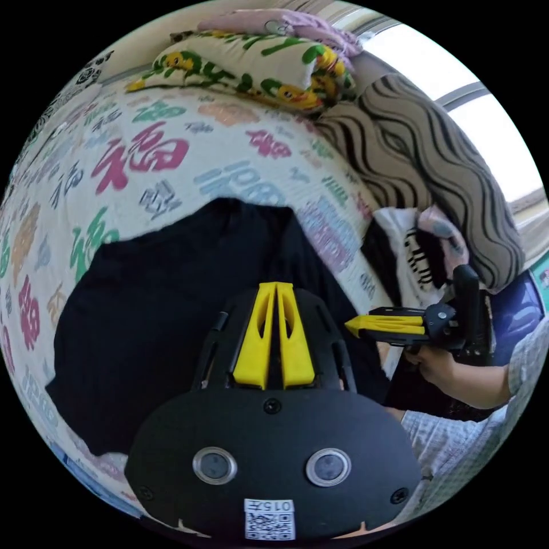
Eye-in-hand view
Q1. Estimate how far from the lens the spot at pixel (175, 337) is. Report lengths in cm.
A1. about 15.9cm

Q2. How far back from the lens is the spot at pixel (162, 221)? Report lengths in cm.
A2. about 17.6cm

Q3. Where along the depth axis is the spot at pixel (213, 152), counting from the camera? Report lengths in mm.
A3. about 232mm

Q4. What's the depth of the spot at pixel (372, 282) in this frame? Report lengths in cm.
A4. about 35.7cm

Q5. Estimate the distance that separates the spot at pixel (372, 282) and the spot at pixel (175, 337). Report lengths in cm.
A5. about 41.2cm

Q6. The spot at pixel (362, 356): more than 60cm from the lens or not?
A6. no

